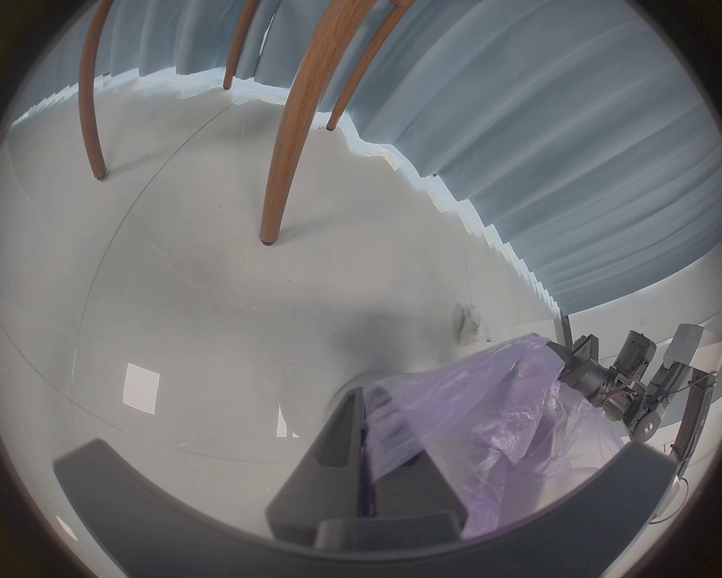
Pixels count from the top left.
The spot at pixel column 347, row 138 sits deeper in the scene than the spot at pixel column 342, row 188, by 8cm.
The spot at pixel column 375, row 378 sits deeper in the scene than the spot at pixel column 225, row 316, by 9cm.
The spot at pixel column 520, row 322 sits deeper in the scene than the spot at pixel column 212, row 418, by 56cm.
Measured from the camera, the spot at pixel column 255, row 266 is 27cm away.
